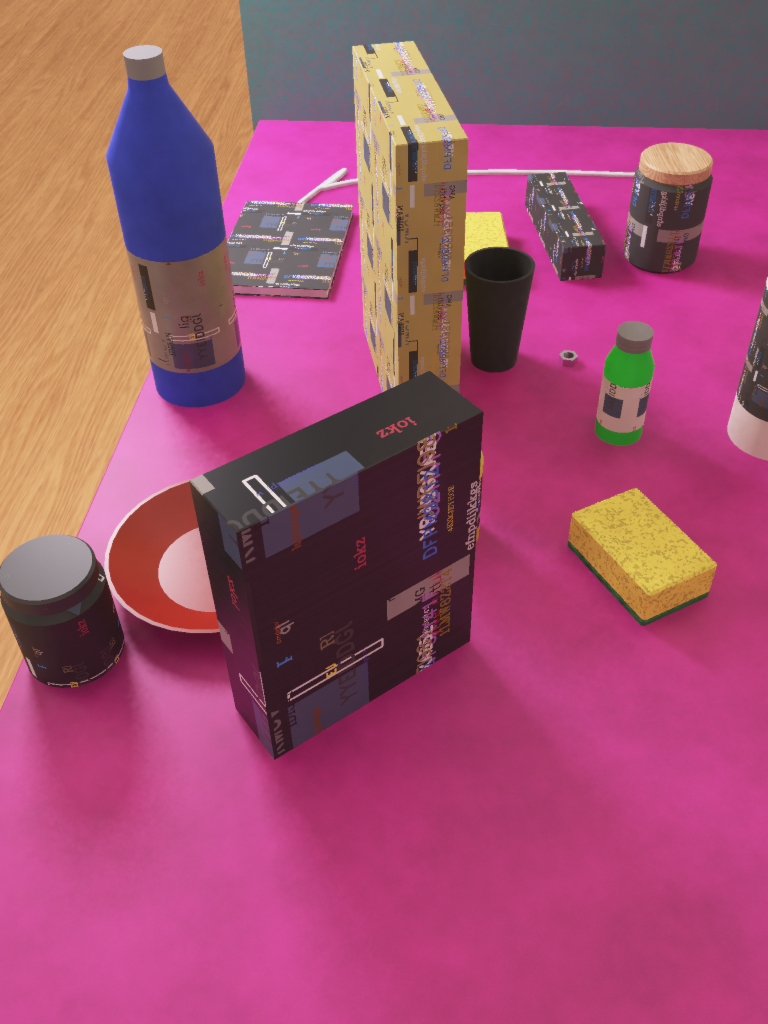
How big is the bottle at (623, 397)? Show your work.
Physical size ≈ 11.3 cm
Opposite edges: (615, 444), (637, 321)
Size in the image = √((637 − 615)² + (444 − 321)²) = 125 px
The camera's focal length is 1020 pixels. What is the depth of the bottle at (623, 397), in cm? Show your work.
Distance = focal length × physical size ÷ size in the image = 1020 × 11.3 ÷ 125 = 92.2 cm
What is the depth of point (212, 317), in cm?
91.4
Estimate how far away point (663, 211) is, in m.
1.07
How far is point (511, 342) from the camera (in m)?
0.98
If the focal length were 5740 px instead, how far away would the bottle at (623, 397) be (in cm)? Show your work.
Distance = focal length × physical size ÷ size in the image = 5740 × 11.3 ÷ 125 = 518.9 cm
